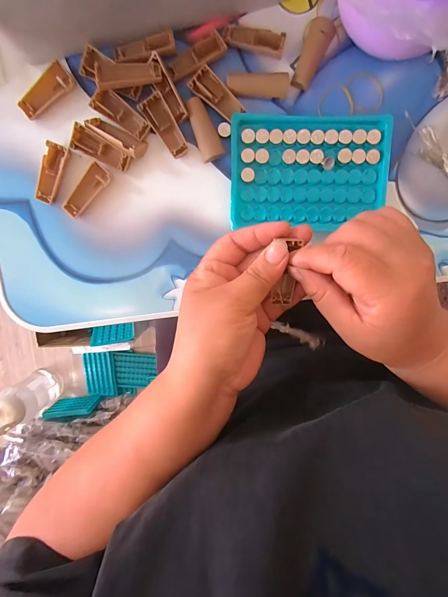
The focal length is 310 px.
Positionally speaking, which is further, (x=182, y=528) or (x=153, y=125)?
(x=153, y=125)

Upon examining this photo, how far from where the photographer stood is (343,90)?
0.256m

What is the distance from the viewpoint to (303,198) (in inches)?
10.39

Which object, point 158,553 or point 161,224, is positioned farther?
point 161,224

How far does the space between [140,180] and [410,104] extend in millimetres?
238

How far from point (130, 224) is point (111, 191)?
0.104 ft

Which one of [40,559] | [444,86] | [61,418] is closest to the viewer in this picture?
[40,559]

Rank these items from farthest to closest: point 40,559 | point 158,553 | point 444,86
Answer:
point 444,86 → point 40,559 → point 158,553

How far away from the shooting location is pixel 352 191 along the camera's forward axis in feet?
0.865

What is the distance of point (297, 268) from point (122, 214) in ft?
0.536

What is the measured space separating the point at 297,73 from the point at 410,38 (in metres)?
0.080

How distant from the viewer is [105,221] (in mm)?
274

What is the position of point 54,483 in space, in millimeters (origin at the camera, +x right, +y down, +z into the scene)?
(-128, 140, 232)

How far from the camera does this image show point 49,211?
0.272m

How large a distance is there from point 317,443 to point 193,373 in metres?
0.086

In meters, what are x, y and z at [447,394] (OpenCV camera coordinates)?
(0.164, 0.070, 0.224)

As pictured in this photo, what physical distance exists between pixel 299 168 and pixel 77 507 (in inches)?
12.13

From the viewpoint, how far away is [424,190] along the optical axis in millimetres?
266

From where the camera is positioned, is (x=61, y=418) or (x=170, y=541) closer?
(x=170, y=541)

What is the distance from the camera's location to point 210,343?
0.632ft

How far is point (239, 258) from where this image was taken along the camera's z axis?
0.749ft

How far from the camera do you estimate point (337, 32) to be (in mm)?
251

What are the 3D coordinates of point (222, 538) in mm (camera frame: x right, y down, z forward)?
(-1, 121, 154)
